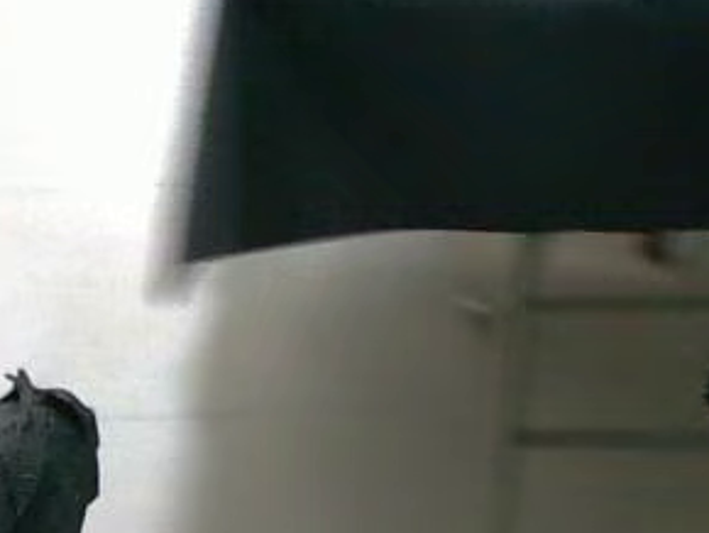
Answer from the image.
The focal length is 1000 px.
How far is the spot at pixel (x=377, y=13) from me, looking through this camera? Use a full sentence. Measured from the camera, the spot at pixel (x=377, y=13) is 403 mm away.
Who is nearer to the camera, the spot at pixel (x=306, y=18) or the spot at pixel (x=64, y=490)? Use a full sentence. In the depth comparison of the spot at pixel (x=306, y=18) and the spot at pixel (x=64, y=490), the closer one is the spot at pixel (x=64, y=490).
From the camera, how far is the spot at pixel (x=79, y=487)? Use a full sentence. The spot at pixel (x=79, y=487) is at a depth of 96 mm.
